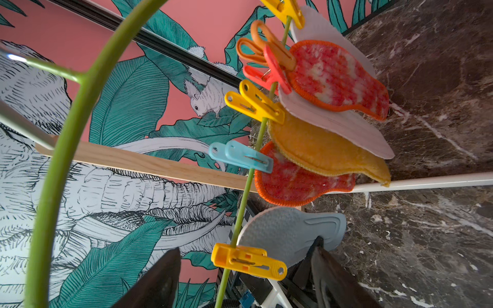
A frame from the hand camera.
fingertip offset to the fuzzy yellow insole located at [312, 146] - 2.6 in to the right; 0.8 in up; 3.8 in forward
the white bar located at [368, 188] lateral displacement from the gripper axis - 7.9 in to the right
the white bar located at [368, 188] camera range - 11.0 in
the yellow peg located at [247, 260] alignment move from the tool axis - 0.1 in to the right; 1.1 in down
